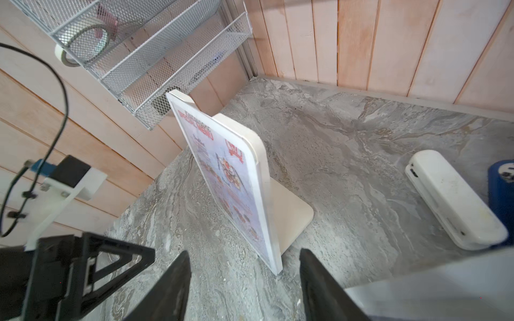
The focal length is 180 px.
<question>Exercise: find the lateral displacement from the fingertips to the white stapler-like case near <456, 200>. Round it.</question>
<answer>From here, 22cm to the right.</answer>
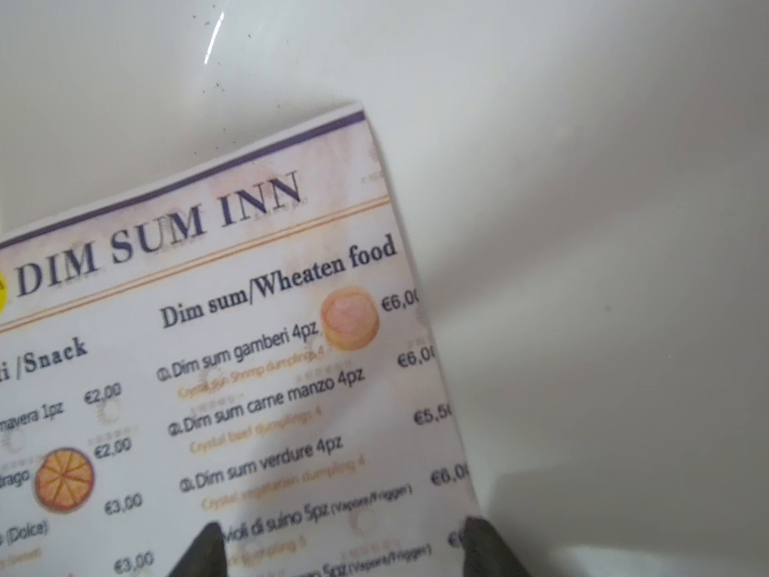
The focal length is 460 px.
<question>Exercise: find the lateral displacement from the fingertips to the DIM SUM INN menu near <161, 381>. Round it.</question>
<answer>From here, 5cm to the left.</answer>
